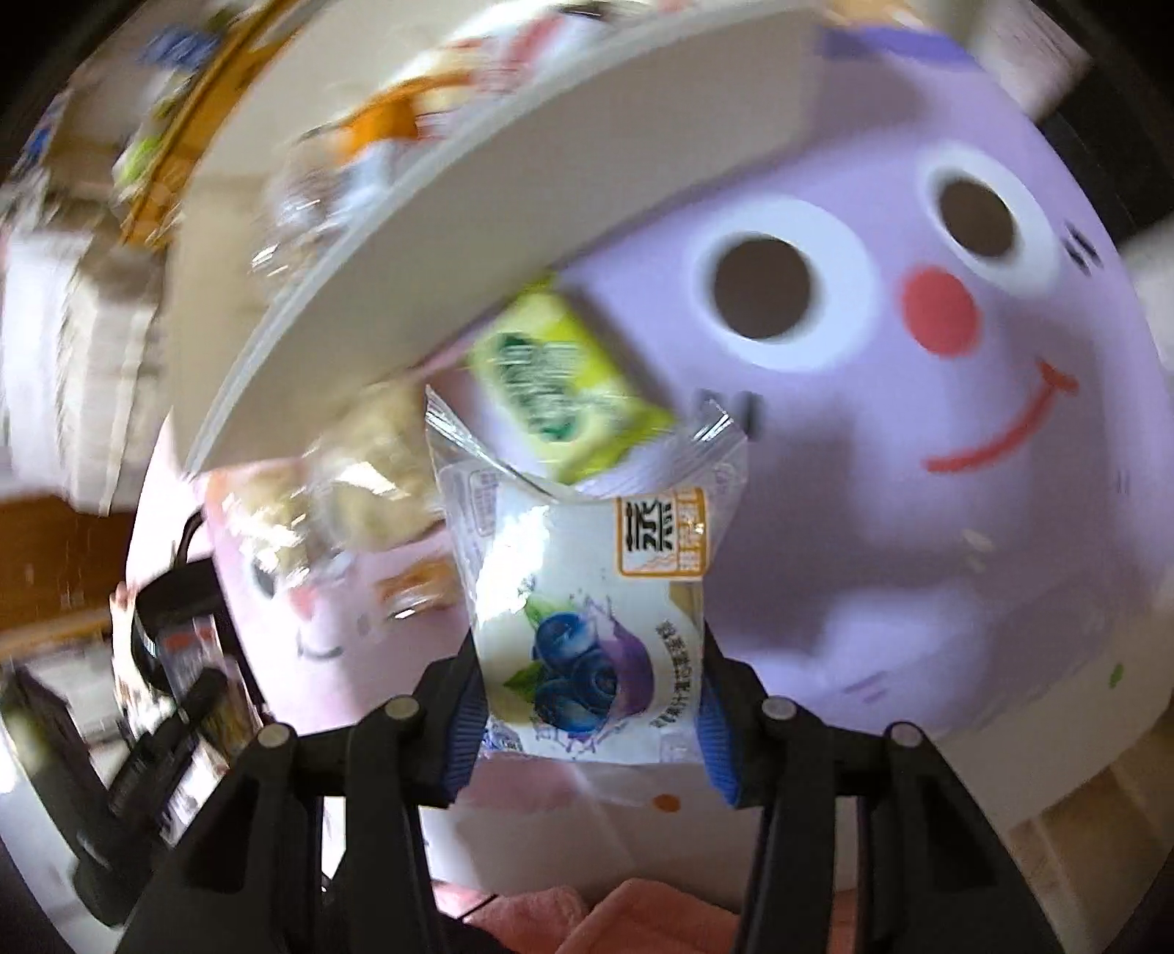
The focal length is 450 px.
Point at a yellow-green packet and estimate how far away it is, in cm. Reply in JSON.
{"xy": [565, 388], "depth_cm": 13.2}
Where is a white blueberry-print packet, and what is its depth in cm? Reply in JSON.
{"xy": [579, 557], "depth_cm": 8.1}
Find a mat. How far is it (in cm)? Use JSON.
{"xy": [916, 551], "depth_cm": 11.3}
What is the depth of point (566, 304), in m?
0.147
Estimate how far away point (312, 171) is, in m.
0.137
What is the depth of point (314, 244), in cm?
14.2
